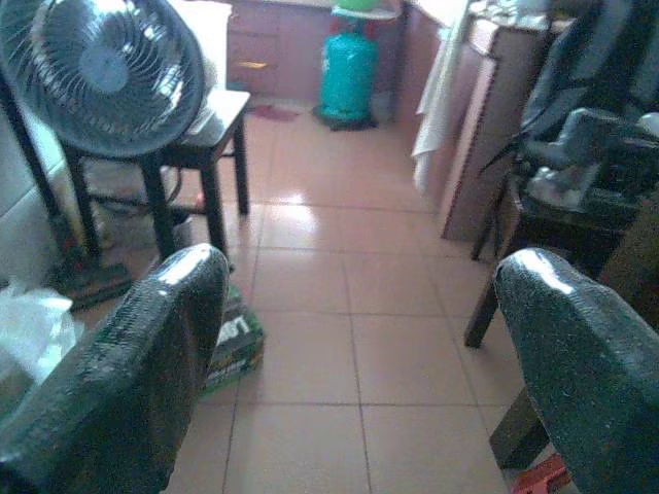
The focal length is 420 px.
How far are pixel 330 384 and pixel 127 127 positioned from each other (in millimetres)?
647

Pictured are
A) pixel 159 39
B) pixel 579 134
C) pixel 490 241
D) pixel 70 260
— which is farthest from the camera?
pixel 490 241

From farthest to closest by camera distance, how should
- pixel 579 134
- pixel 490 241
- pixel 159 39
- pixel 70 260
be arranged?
1. pixel 490 241
2. pixel 70 260
3. pixel 579 134
4. pixel 159 39

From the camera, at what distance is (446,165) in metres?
1.352

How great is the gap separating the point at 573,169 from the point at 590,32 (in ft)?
1.059

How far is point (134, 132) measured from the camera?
22.75 inches

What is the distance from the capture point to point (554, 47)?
3.088 ft

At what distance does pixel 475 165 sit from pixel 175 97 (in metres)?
0.908

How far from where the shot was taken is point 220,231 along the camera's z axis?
1.042m

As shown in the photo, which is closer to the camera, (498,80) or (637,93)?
(637,93)

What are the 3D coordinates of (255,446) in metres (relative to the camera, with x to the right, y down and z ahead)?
(-0.152, 0.403, 0.808)

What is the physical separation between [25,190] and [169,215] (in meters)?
0.374

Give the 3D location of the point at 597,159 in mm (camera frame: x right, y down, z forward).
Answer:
(519, -161, 810)

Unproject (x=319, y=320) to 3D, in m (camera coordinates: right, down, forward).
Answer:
(-0.033, 0.199, 1.040)

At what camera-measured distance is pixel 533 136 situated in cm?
94.0

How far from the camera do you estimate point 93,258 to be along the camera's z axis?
3.401ft

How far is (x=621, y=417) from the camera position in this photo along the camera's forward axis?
0.204 ft

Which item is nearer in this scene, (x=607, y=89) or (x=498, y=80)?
(x=607, y=89)

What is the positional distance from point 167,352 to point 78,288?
105.5cm

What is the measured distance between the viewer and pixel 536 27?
1.041 metres

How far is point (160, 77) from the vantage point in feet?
1.844

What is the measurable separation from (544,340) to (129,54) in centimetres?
62.1
